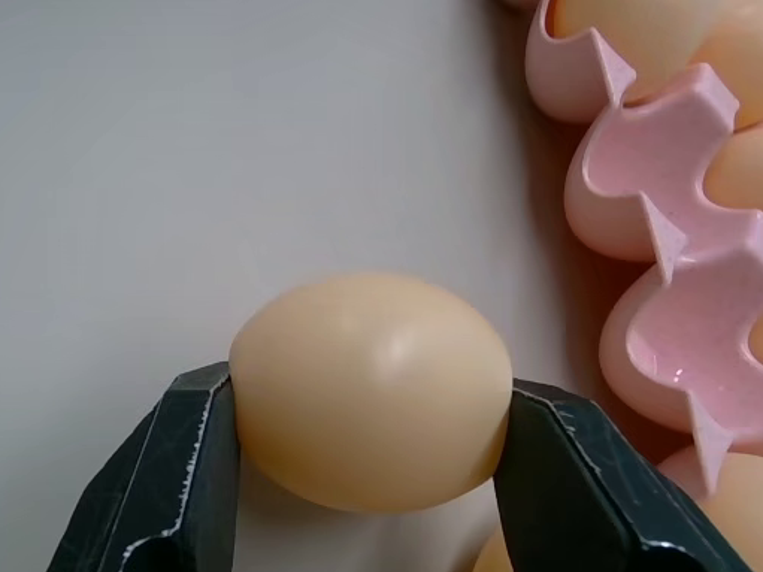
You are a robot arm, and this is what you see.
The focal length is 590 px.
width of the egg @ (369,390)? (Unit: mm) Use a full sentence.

The egg @ (369,390) is approximately 41 millimetres in width.

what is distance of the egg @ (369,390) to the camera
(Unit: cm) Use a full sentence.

Looking through the camera, the egg @ (369,390) is about 8.0 centimetres away.

